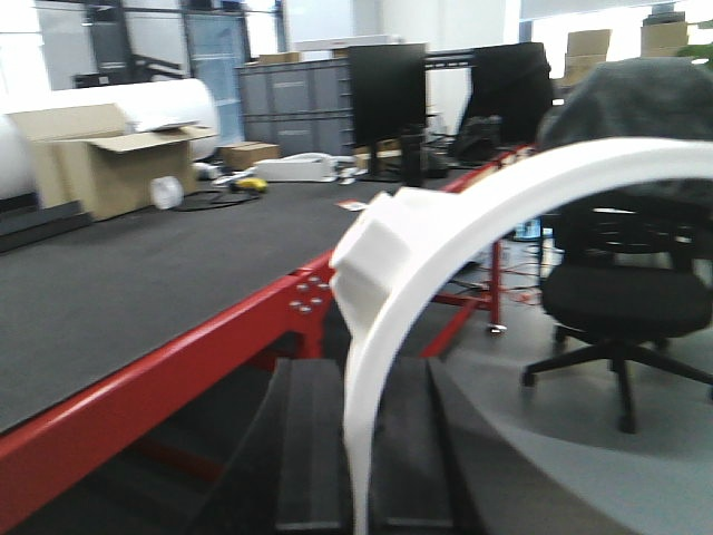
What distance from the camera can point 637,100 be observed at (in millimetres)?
1929

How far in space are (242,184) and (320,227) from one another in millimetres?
631

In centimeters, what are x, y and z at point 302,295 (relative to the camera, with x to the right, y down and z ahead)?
(-11.3, 9.8, 115.3)

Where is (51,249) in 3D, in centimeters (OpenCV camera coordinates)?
(-81.7, -0.1, 149.1)

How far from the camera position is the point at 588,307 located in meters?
1.685

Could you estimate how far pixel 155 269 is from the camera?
4.162ft

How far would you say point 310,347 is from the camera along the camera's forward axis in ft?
4.012

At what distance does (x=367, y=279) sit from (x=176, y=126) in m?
1.837

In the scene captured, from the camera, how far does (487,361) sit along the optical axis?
7.229ft

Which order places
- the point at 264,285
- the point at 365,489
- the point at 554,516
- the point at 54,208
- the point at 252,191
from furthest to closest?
the point at 252,191
the point at 54,208
the point at 264,285
the point at 365,489
the point at 554,516

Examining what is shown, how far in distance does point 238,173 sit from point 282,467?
2.291 meters

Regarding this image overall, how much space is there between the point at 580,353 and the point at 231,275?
1329 mm

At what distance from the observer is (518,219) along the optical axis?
0.315 feet

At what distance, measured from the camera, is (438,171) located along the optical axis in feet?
6.556

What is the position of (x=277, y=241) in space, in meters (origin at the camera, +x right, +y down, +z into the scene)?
(-0.200, -0.021, 1.407)

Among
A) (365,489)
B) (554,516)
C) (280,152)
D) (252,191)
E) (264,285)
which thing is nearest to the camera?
(554,516)

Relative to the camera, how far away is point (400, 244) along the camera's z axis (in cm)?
10.6

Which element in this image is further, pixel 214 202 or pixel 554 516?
pixel 214 202

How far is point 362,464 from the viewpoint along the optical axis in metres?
0.094

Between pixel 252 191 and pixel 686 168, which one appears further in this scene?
pixel 252 191

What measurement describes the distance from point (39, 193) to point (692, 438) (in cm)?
206.0

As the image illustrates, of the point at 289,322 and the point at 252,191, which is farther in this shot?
the point at 252,191

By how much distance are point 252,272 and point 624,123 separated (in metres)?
1.458
